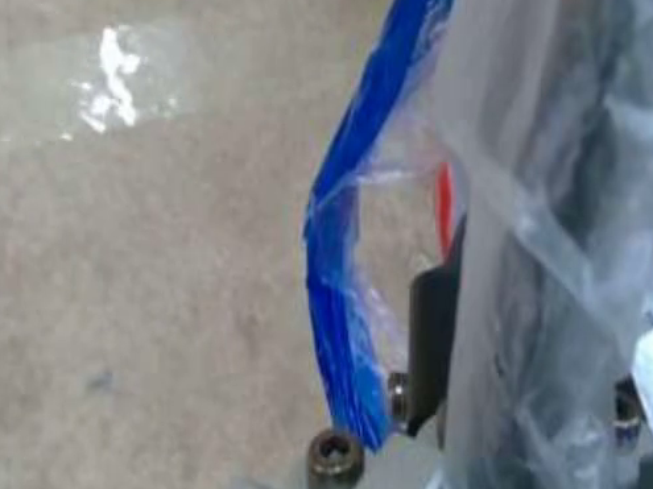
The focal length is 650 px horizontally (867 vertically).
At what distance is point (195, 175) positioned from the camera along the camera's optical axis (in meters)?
0.407

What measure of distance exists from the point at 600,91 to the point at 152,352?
1.221 ft

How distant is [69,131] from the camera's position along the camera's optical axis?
1.321 feet

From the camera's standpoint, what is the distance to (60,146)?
1.321ft

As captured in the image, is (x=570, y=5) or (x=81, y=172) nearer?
(x=570, y=5)

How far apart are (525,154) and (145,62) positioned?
364 mm

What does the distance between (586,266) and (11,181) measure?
15.49 inches

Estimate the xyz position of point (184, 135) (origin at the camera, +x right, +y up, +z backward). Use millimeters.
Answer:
(-83, 49, -406)

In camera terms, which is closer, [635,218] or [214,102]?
[635,218]

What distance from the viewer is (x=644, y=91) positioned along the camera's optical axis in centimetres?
6.3

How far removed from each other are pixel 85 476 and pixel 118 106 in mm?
164

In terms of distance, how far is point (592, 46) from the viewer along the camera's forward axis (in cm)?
6.3

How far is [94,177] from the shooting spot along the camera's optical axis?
40.4cm

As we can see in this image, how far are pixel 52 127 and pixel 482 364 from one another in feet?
1.227

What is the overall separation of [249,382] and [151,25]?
171 mm

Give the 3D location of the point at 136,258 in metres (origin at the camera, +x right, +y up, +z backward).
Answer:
(-0.110, -0.006, -0.406)

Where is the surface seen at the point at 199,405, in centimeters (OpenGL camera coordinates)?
(-7.5, -7.3, -41.0)

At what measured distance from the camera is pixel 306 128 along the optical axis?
0.410 m

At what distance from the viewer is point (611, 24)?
0.205 ft

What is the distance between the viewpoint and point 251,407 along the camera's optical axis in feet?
1.362

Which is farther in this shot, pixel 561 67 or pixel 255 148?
pixel 255 148
